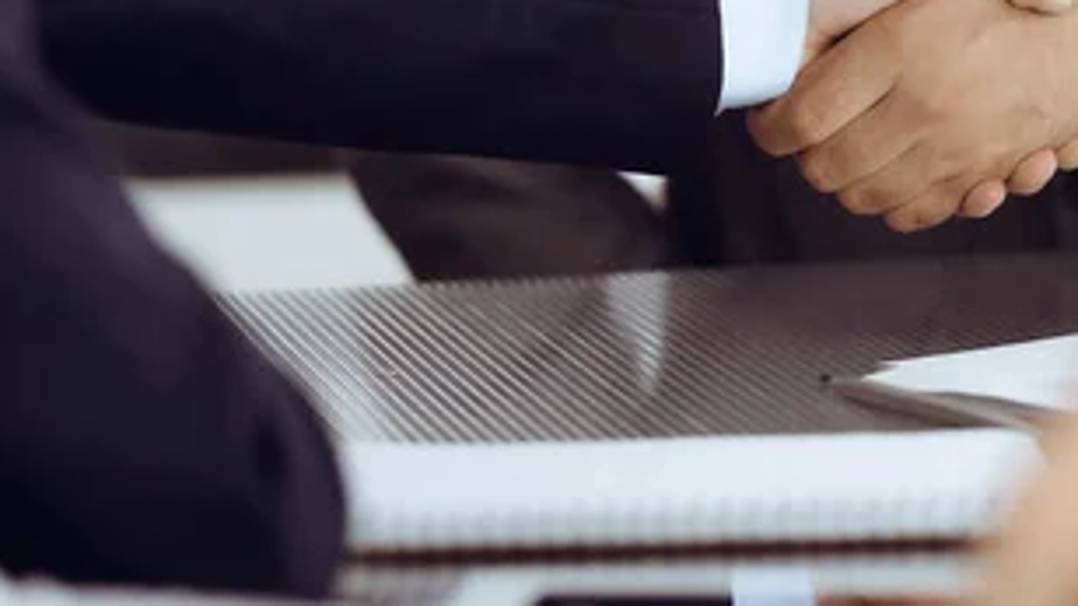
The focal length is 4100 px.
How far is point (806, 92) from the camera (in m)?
1.530
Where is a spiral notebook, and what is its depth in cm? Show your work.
Pixel: (680, 495)
Edge pixels: (351, 502), (1030, 467)
Apparent size = sqrt((1030 - 351)^2 + (502 - 467)^2) = 680 px
True size: about 17.3 cm
Depth = focal length * true size / apparent size = 4100 * 17.3 / 680 = 104.3 cm
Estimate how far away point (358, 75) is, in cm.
139.5
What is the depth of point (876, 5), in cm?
155.0
